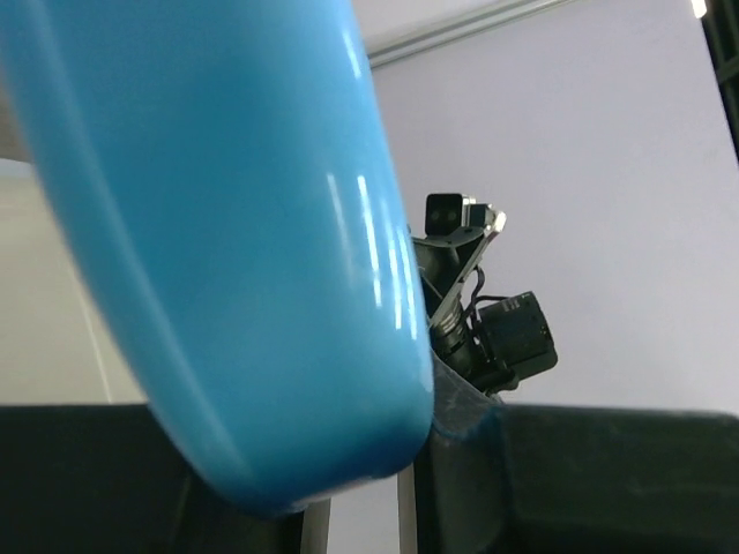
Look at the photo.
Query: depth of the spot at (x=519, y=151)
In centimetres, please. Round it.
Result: 77 cm
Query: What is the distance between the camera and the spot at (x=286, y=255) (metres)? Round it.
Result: 0.06 m
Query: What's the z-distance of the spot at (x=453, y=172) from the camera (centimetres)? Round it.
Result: 80 cm
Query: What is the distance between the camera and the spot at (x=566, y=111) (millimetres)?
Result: 751 mm
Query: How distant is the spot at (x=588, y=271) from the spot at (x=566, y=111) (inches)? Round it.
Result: 11 in
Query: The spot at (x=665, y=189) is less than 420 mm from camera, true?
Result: No
